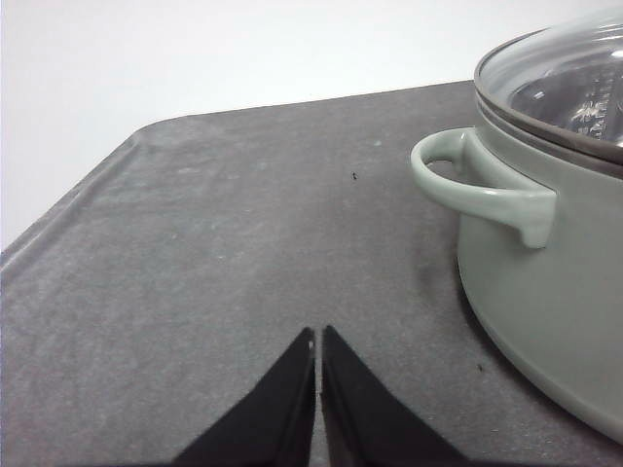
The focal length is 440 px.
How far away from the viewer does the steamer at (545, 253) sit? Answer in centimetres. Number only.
17.4
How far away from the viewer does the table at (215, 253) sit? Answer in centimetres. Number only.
39.3
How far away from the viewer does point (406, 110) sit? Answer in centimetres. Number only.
63.7
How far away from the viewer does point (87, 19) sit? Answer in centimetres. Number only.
67.7
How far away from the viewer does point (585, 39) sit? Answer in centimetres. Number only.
28.1
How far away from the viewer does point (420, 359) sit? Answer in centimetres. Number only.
26.5
